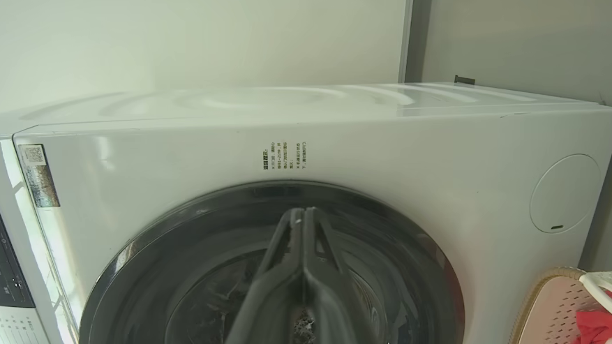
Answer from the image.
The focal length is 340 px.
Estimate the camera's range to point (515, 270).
Approximately 45.7 centimetres.
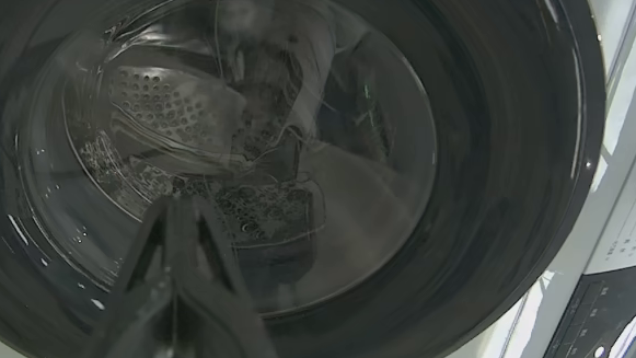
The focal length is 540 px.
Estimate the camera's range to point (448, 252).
Approximately 41.9 centimetres.
